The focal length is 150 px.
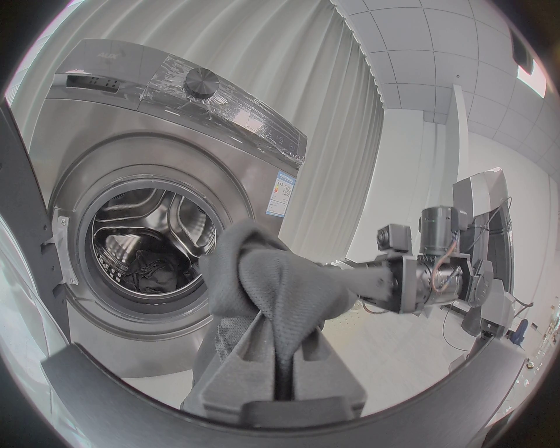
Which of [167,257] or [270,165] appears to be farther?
[167,257]

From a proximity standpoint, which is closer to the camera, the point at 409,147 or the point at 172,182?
the point at 172,182

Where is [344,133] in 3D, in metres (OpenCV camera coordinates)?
(0.615, -0.845, 1.224)

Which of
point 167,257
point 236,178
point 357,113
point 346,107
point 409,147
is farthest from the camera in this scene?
point 409,147

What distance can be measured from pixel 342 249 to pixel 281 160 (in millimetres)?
2071

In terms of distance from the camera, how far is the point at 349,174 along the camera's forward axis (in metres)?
1.520

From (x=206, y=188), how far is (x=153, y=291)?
0.339 m

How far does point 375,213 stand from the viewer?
2121mm

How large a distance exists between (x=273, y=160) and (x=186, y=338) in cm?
52.2

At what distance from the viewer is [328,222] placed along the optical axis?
1519mm

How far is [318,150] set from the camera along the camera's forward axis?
1.059 meters

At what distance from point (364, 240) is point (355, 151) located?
4.624ft

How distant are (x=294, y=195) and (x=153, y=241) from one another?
877 mm

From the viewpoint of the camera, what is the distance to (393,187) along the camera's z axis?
1957 mm

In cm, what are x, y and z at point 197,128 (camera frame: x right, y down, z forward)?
(-13.7, -15.9, 20.8)

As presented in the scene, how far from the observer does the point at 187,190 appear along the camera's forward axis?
0.785 feet

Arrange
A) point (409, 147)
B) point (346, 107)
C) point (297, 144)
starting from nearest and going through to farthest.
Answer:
point (297, 144) < point (346, 107) < point (409, 147)

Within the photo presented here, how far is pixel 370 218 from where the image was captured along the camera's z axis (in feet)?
7.116

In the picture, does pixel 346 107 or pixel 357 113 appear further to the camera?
pixel 357 113

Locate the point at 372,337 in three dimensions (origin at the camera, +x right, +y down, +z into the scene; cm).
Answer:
(61.9, 75.1, 74.9)

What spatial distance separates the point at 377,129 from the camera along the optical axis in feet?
5.953

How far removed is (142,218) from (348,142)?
166.1 cm

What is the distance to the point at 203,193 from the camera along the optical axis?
0.263 meters
